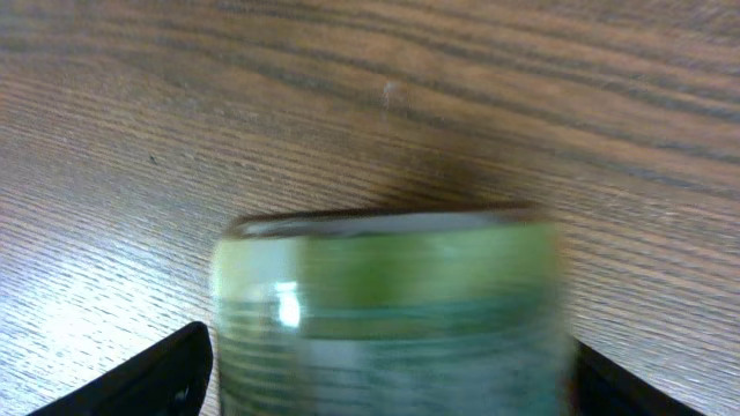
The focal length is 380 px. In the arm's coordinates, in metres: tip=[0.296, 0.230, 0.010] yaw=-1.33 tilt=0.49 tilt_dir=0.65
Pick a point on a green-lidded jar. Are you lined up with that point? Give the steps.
Green-lidded jar: at (389, 310)
Going straight down, the gripper lands at: (365, 344)
Offset right in the image ≈ 0.009 m
Offset up in the image ≈ 0.015 m
Image right, in the arm's axes = (cos(yaw), sin(yaw)) = (cos(-1.33), sin(-1.33)) = (0.238, -0.971)
Image up, in the arm's axes = (-sin(yaw), cos(yaw)) = (0.971, 0.238)
Move = offset right × image right + offset up × image up = 0.009 × (0.238, -0.971) + 0.015 × (0.971, 0.238) = (0.017, -0.005) m
Goal = tip + move = (0.296, 0.230) + (0.017, -0.005) = (0.313, 0.225) m
Distance to move = √(0.017² + (-0.005)²) = 0.018 m
Lined up (within 0.02 m)? 0.018 < 0.02, so yes
